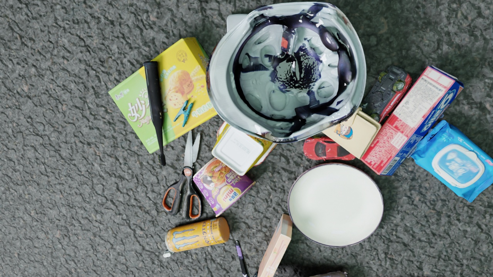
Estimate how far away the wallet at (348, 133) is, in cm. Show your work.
Opposite edges: (323, 130), (360, 158)
Physical size ≈ 8.7 cm
Size in the image = √((360 − 323)² + (158 − 130)²) = 46 px
Focal length ≈ 350 px
Depth = focal length × physical size ÷ size in the image = 350 × 8.7 ÷ 46 = 66.2 cm
